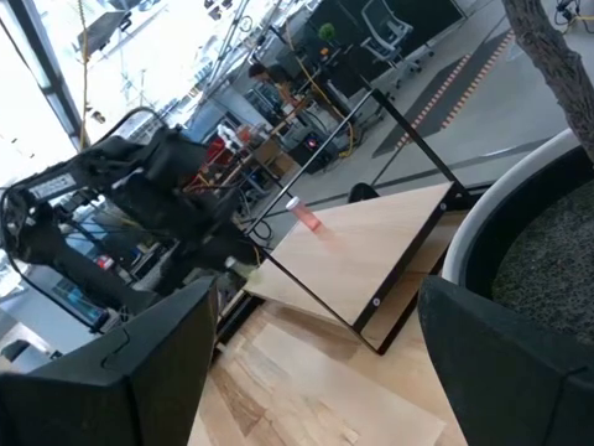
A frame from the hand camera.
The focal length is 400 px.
(1) Sideways, where's the plant pot at (x=555, y=171) compared to the fingertips, in millimeters?
Solution: right 114 mm
(2) Estimate how much forward motion is left before the fingertips draw even with the plant pot at (x=555, y=171). I need it in millimeters.
Solution: about 83 mm
(3) in gripper frame, up/down to the plant pot at (x=555, y=171), in millimeters?
Solution: up 15 mm
